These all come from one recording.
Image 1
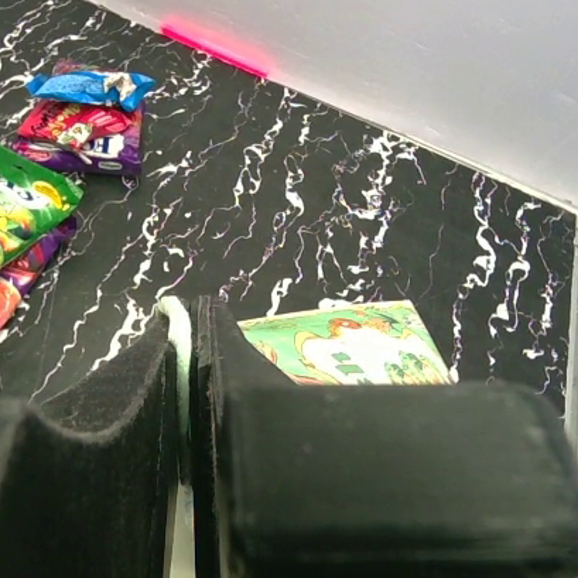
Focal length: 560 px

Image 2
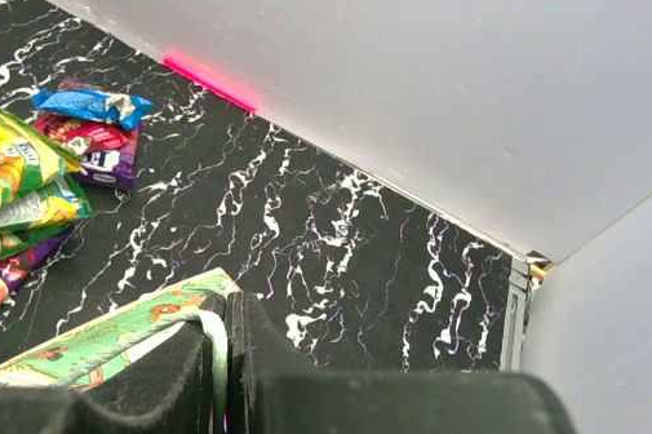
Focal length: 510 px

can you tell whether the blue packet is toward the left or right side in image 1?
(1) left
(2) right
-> 1
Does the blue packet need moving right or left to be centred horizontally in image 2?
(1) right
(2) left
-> 1
